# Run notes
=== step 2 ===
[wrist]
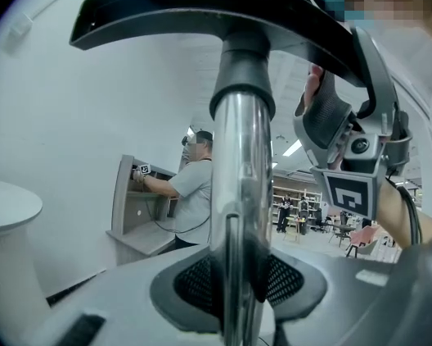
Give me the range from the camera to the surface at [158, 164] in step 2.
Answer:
4.7 ft
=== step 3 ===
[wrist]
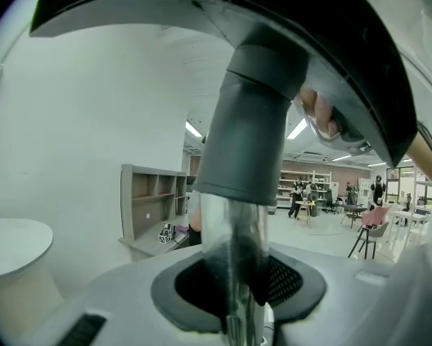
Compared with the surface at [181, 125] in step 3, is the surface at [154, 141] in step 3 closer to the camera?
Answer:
Yep
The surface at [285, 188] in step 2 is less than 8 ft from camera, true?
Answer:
Nope
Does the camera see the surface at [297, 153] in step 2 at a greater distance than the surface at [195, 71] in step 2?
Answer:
Yep
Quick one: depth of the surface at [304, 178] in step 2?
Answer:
14.5 ft
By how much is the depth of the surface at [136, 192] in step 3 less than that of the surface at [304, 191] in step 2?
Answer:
10.2 ft
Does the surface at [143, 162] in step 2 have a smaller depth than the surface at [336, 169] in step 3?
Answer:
Yep
